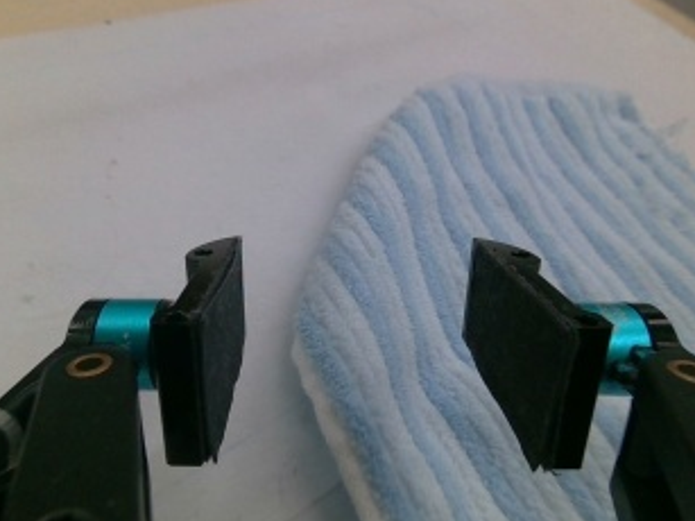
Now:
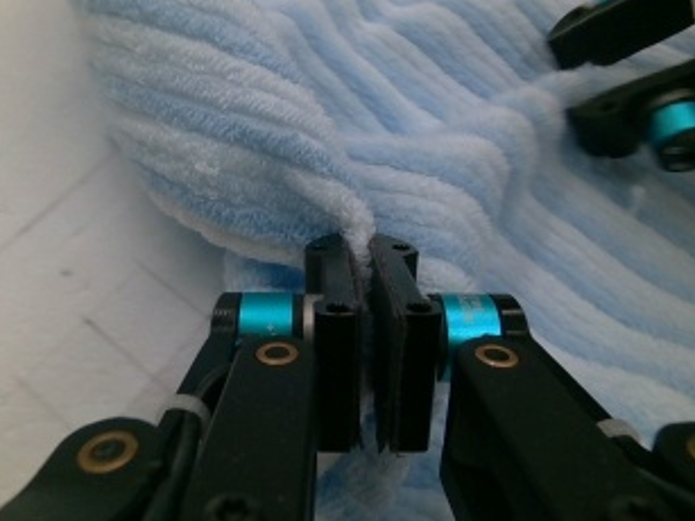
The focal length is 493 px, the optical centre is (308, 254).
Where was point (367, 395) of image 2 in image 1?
on the gripper
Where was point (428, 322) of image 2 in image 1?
on the gripper
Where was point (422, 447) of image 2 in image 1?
on the gripper
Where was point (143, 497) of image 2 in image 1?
on the gripper
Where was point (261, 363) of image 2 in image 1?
on the gripper
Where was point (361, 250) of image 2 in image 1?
out of view
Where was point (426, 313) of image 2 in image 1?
on the gripper
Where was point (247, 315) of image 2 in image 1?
on the gripper
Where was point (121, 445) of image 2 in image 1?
on the gripper
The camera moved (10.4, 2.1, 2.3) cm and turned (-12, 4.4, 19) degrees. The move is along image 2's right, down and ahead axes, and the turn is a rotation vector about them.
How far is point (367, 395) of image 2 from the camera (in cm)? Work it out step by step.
In image 1: it moves with the camera, so can't triangulate
Depth ≈ 8.9 cm
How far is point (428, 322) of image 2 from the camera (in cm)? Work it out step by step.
In image 1: it moves with the camera, so can't triangulate
Depth ≈ 7.7 cm
